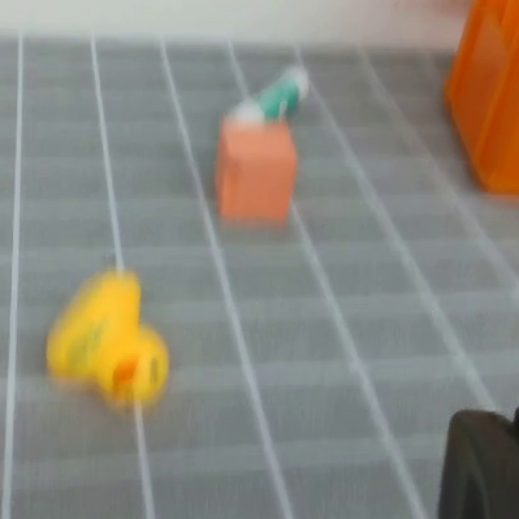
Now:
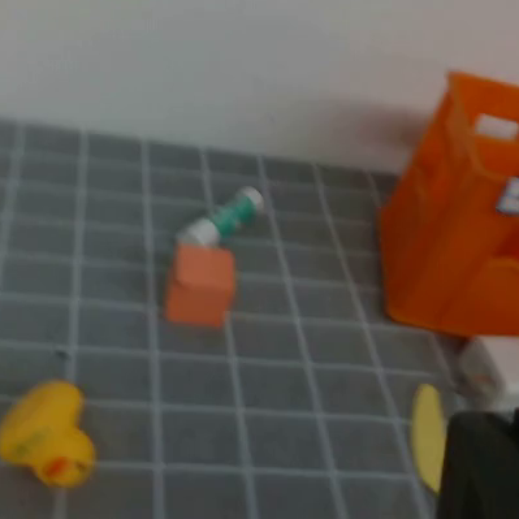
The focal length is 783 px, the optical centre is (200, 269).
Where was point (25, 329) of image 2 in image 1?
[62, 237]
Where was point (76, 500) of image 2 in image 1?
[156, 413]
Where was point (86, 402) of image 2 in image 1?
[146, 303]
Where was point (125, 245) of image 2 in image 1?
[161, 142]
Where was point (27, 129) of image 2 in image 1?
[29, 39]
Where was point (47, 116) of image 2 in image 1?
[49, 24]
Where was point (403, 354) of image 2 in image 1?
[507, 224]
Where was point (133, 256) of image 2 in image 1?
[173, 153]
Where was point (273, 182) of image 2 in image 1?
[315, 72]
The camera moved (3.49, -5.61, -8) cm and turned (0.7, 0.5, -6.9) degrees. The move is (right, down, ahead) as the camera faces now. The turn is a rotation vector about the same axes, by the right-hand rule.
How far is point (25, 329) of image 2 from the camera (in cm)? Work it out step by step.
Match in image 1: (62, 237)
Lens distortion: small
Corrected for the turn = (62, 237) rotated by (-0.7, -0.5, 6.9) degrees = (59, 230)
Parallax in y = 230 - 329 = -99 px
Pixels from centre = 230 - 269 = -39 px
Depth = (focal length * move down - pixels from centre * move ahead) / parallax = (783 * (-5.61) - (-39) * (-8)) / (-99) = (-4392.63 - 312) / (-99) = -4704.63 / (-99) = 47.5 cm
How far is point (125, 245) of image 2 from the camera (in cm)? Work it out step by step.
Match in image 1: (161, 142)
Lens distortion: small
Corrected for the turn = (161, 142) rotated by (-0.7, -0.5, 6.9) degrees = (169, 148)
Parallax in y = 148 - 245 = -97 px
Pixels from centre = 148 - 269 = -121 px
Depth = (focal length * move down - pixels from centre * move ahead) / parallax = (783 * (-5.61) - (-121) * (-8)) / (-97) = (-4392.63 - 968) / (-97) = -5360.63 / (-97) = 55.3 cm
